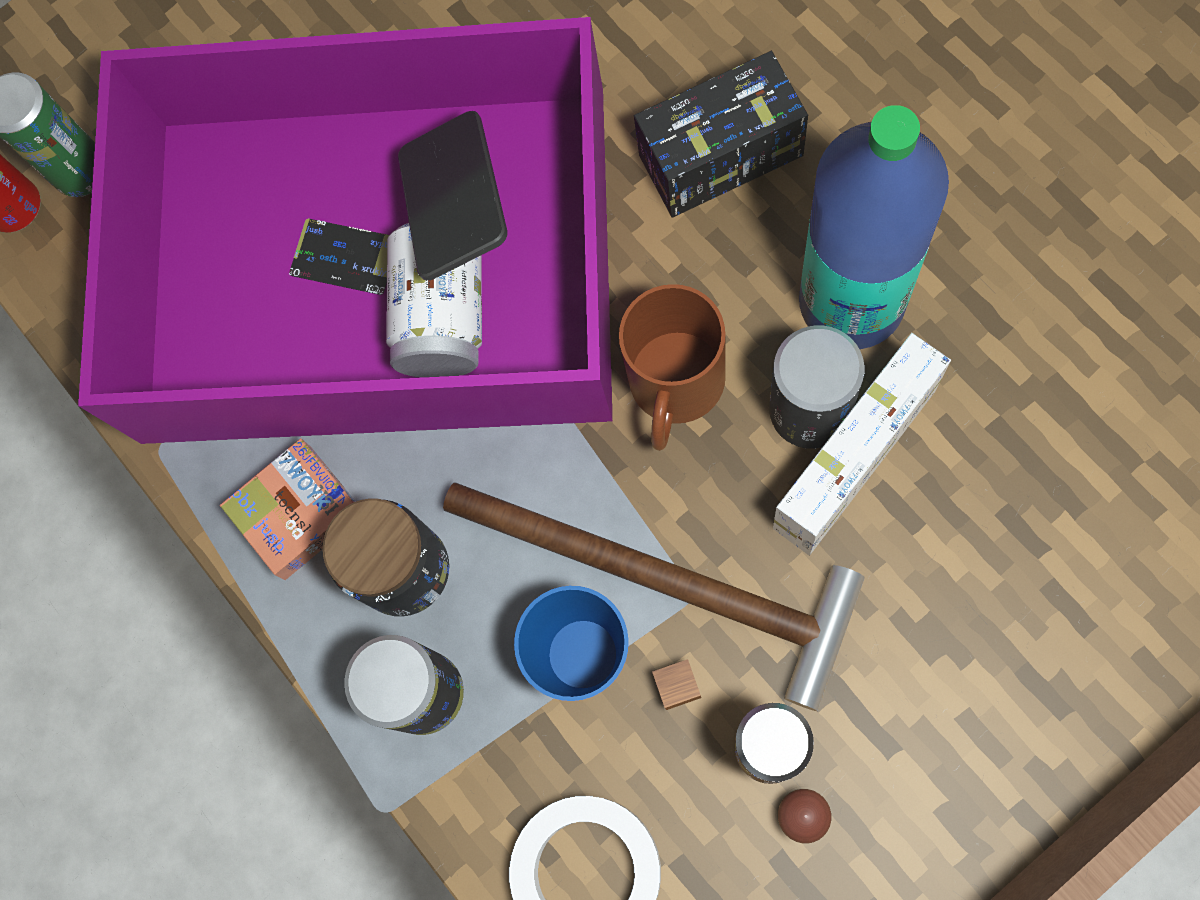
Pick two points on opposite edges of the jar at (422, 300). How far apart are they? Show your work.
Actual size ≈ 7.5 cm
Endpoints: (387, 300), (481, 301)
Size in the image = sqrt((481 - 387)^2 + (301 - 300)^2) = 94 px
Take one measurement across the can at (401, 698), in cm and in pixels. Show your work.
Actual size ≈ 6.4 cm
Endpoints: (395, 730), (413, 640)
Size in the image = sqrt((413 - 395)^2 + (730 - 640)^2) = 92 px
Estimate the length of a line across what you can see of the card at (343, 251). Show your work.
Actual size ≈ 5.3 cm
Endpoints: (336, 285), (348, 227)
Size in the image = sqrt((348 - 336)^2 + (285 - 227)^2) = 59 px
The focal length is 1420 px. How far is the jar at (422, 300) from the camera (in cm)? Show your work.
Depth = focal length * actual size / size in the image = 1420 * 7.5 / 94 = 113.3 cm
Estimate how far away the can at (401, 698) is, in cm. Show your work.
Depth = focal length * actual size / size in the image = 1420 * 6.4 / 92 = 98.8 cm
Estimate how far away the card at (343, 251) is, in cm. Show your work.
Depth = focal length * actual size / size in the image = 1420 * 5.3 / 59 = 127.6 cm
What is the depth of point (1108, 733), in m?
1.08
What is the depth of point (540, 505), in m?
1.16
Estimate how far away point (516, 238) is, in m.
1.21
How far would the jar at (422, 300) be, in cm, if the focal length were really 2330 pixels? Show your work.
Depth = focal length * actual size / size in the image = 2330 * 7.5 / 94 = 185.9 cm
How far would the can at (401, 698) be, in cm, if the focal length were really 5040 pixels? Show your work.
Depth = focal length * actual size / size in the image = 5040 * 6.4 / 92 = 350.6 cm
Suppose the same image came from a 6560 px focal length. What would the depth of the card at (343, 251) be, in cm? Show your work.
Depth = focal length * actual size / size in the image = 6560 * 5.3 / 59 = 589.3 cm
